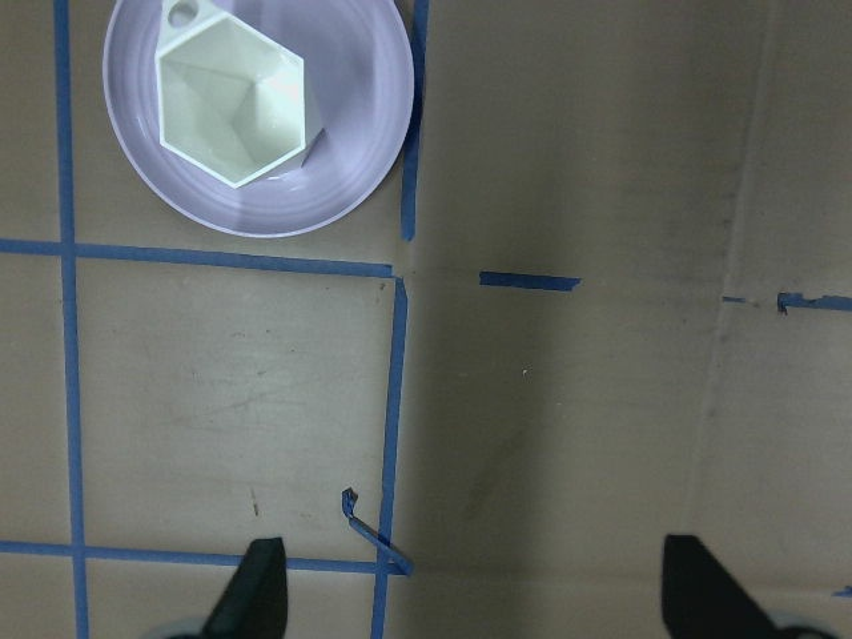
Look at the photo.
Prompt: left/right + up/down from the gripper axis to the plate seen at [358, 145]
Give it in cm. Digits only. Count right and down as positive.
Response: -6.1, -14.9

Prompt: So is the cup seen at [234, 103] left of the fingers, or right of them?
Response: left

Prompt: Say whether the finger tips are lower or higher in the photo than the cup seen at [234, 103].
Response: lower

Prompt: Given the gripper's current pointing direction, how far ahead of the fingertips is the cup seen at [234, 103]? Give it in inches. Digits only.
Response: 10.8

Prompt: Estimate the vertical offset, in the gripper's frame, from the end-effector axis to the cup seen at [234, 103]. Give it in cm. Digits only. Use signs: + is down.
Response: -17.7

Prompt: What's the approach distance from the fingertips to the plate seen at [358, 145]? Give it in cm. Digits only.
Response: 27.7

